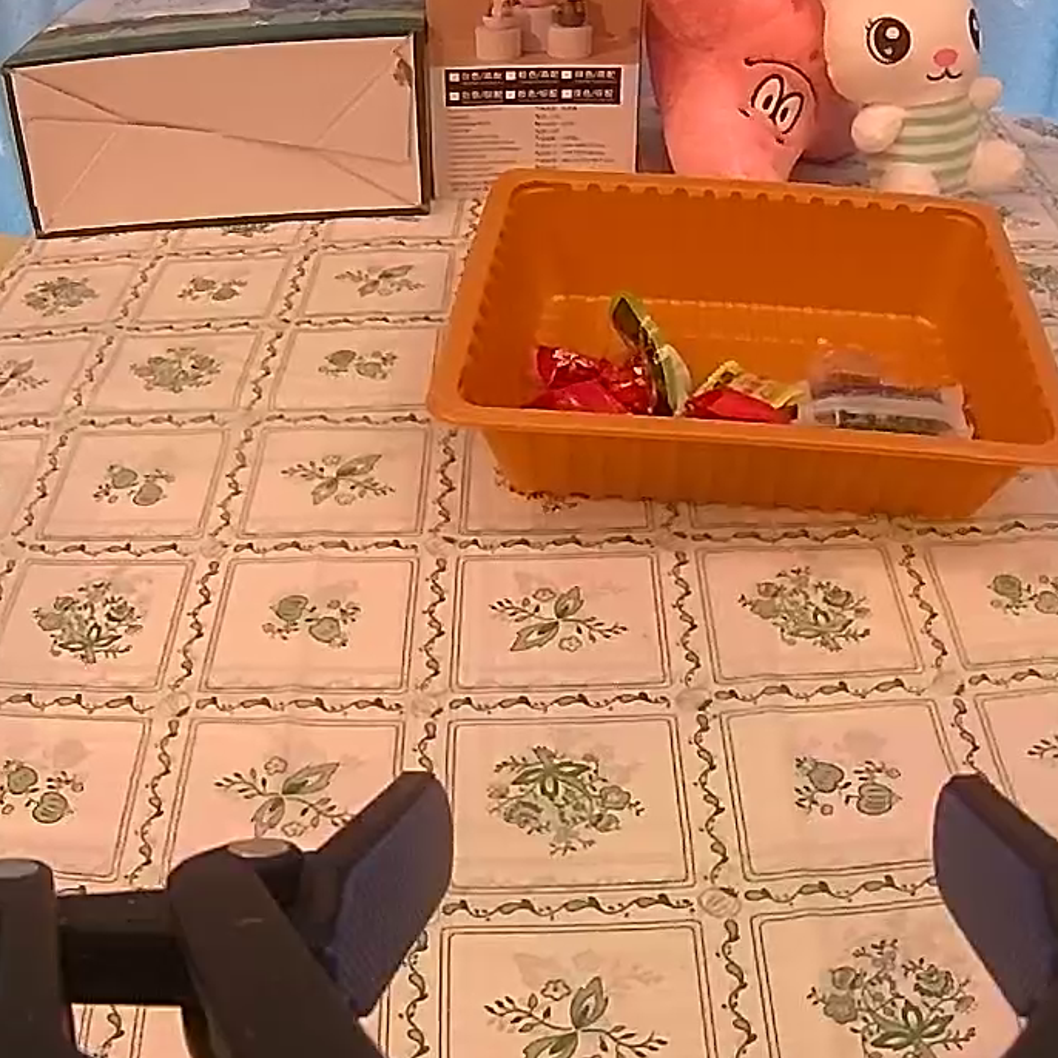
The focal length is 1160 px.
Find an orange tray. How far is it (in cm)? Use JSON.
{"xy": [762, 275], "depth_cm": 62.7}
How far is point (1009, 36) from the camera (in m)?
0.881
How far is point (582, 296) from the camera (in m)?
0.633
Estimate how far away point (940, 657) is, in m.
0.461
